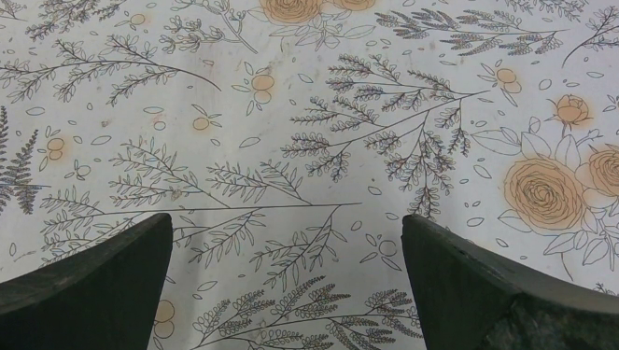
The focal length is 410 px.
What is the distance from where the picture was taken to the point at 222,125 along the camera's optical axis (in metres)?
0.218

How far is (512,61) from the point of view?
242 millimetres

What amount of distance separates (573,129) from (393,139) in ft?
0.322

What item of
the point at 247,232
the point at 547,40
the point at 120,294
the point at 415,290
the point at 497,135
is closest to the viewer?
the point at 120,294

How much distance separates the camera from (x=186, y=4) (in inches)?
9.98

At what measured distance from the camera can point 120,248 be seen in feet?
0.337

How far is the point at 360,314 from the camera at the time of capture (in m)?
0.181

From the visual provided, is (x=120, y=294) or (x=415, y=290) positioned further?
(x=415, y=290)

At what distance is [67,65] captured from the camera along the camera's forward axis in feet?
0.757

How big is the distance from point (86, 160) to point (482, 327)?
198 mm

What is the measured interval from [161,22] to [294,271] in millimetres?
174

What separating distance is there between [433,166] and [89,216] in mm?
176

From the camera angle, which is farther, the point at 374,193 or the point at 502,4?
the point at 502,4

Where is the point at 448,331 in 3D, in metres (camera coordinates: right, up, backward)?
(0.037, -0.041, -0.108)

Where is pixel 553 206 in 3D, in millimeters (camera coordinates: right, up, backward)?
(120, -16, -206)

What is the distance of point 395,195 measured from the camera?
20.5 centimetres

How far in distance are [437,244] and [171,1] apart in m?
0.227

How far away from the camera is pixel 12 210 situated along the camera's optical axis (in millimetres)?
193

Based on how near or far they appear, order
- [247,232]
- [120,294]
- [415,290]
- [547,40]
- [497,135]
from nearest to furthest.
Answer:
[120,294], [415,290], [247,232], [497,135], [547,40]

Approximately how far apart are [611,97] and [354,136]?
147 millimetres

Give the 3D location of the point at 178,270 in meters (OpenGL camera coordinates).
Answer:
(-0.061, -0.044, -0.185)

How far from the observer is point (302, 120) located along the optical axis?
0.221 meters

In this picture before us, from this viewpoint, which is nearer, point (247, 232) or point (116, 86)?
point (247, 232)
